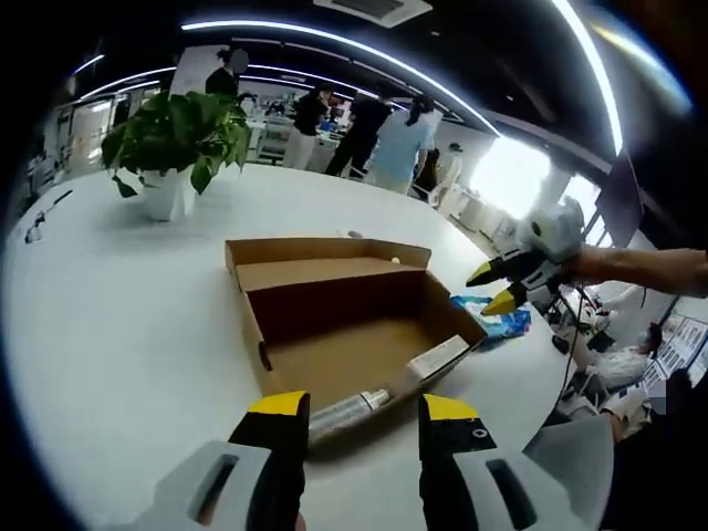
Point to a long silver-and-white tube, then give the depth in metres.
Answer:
[376,395], 0.242 metres

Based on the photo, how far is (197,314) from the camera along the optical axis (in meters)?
0.254

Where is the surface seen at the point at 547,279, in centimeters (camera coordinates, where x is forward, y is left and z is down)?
(23.3, -23.5, -1.0)

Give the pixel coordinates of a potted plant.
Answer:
[177, 144]

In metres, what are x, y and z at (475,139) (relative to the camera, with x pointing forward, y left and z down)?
(4.110, -2.531, -3.367)

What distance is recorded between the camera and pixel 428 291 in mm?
377

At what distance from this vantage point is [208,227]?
15.69 inches

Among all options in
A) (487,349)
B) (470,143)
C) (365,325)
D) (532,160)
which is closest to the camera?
(365,325)

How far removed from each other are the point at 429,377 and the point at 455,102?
5387 millimetres

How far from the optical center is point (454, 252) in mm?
774

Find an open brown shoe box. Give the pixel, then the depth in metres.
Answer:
(342, 322), 0.338 metres

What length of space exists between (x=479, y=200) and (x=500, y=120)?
198.8 cm

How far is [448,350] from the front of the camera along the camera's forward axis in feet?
0.936

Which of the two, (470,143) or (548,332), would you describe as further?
(470,143)

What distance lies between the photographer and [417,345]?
1.175 feet

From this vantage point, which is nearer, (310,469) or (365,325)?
(310,469)

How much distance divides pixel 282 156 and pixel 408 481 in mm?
3205

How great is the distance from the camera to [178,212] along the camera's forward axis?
0.373 meters

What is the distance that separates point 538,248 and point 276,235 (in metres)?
0.479

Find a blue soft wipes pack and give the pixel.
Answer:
[488, 324]

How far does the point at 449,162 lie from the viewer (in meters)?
2.804
